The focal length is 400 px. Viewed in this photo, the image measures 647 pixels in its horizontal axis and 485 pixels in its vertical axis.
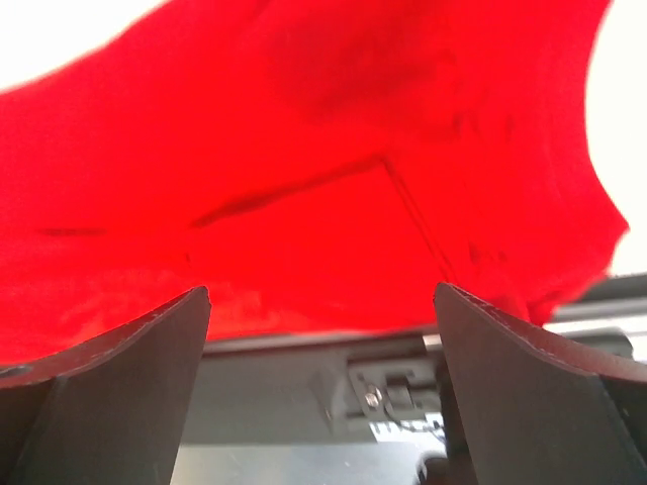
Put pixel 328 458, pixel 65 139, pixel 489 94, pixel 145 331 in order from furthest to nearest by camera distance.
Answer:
1. pixel 328 458
2. pixel 65 139
3. pixel 489 94
4. pixel 145 331

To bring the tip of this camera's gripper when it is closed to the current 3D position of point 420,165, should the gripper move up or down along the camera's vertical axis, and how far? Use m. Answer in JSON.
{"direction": "up", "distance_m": 0.064}

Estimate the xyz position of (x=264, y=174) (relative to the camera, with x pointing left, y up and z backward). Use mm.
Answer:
(37, 44, -243)

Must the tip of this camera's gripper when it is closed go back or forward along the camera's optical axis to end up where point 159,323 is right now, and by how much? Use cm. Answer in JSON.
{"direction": "back", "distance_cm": 4.4}

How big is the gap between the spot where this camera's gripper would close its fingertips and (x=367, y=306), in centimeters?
14.6

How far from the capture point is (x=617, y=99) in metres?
0.195

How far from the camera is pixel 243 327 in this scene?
321 millimetres

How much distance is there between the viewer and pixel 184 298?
0.417ft

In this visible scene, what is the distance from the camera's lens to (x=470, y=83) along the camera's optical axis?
0.641ft

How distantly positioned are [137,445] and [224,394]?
29.5cm

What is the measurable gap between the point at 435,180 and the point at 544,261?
84 mm

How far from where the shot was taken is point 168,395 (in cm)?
11.1

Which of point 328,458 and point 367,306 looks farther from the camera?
point 328,458

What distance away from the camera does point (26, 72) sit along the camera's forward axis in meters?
0.228

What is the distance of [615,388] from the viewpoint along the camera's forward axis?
0.187 ft

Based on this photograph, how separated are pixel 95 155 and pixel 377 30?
0.188m

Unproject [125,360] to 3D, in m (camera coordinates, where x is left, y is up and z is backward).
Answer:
(0.045, -0.026, -0.088)

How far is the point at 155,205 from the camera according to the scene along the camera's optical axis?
0.873 feet

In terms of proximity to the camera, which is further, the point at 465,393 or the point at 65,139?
the point at 65,139

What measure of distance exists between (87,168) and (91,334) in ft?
0.552

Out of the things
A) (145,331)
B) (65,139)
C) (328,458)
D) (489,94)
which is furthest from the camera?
(328,458)

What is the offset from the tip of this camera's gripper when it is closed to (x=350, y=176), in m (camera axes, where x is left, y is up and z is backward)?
(-0.017, 0.059, -0.087)

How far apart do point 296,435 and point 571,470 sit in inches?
14.02

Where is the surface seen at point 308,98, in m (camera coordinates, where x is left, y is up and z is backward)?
(0.008, 0.080, -0.213)

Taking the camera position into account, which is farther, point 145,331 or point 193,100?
point 193,100

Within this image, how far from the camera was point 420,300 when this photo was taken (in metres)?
0.278

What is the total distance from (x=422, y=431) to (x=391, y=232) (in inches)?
8.15
